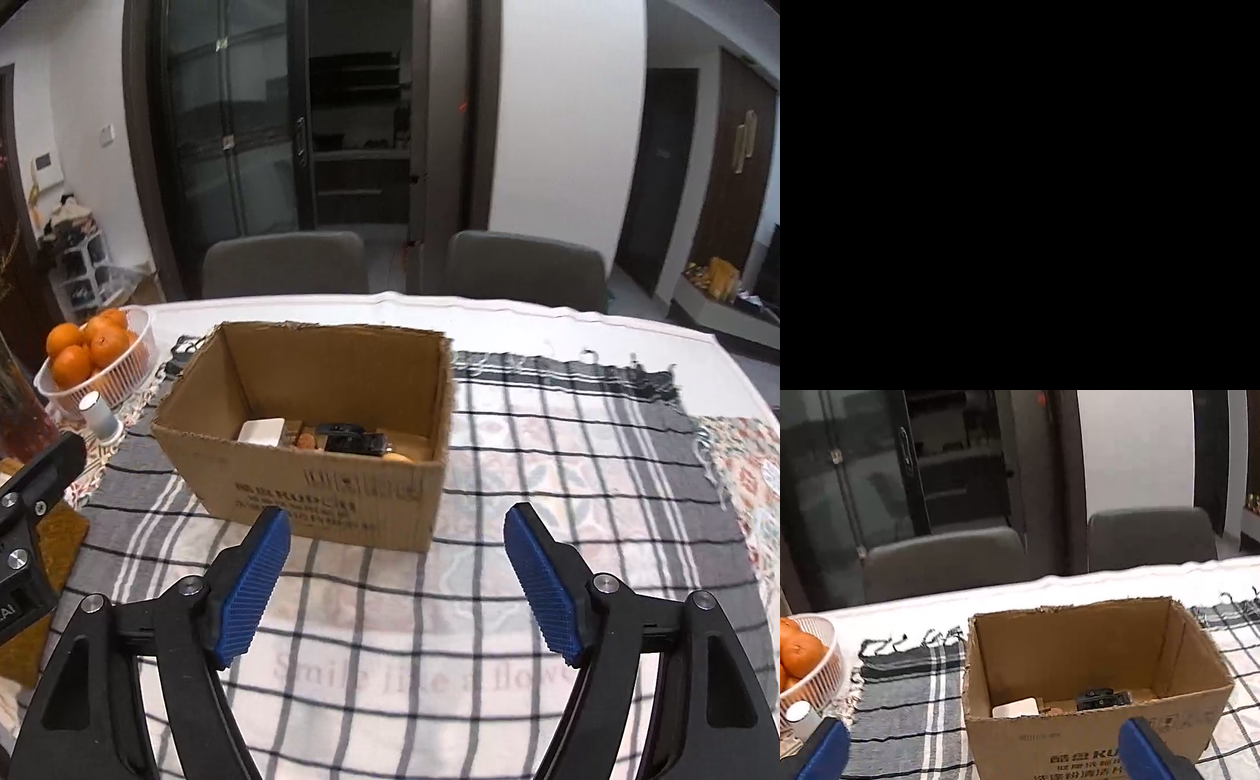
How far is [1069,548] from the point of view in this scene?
169.2 cm

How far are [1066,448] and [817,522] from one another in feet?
4.07

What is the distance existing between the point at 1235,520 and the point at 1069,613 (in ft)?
9.84

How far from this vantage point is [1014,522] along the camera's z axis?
1.81 meters

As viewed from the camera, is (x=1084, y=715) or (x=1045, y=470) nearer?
(x=1084, y=715)

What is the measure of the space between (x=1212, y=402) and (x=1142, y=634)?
3134mm

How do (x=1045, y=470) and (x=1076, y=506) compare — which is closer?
(x=1076, y=506)

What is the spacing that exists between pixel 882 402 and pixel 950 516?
1474 mm

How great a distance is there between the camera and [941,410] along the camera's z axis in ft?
6.71

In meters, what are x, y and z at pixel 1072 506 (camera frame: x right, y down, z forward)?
(0.239, -0.360, 1.546)

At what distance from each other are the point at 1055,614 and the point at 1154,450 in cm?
140.3

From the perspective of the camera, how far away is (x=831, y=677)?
464 mm

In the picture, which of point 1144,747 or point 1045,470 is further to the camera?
point 1045,470

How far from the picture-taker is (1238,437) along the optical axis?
7.574ft

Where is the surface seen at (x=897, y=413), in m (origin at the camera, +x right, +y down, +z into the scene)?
(-0.512, -0.773, 1.331)

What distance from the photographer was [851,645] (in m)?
0.60

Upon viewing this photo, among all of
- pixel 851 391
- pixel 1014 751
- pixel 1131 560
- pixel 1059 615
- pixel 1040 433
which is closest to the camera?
pixel 1014 751

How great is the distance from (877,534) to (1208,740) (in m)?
1.63

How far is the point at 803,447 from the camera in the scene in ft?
4.37

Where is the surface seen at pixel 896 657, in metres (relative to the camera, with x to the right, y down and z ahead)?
(-0.210, 0.123, 0.555)

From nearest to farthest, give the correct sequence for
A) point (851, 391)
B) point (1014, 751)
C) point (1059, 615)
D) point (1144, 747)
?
point (1144, 747), point (1014, 751), point (1059, 615), point (851, 391)

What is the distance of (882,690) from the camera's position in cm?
48.6

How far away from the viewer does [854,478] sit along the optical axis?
1447 mm
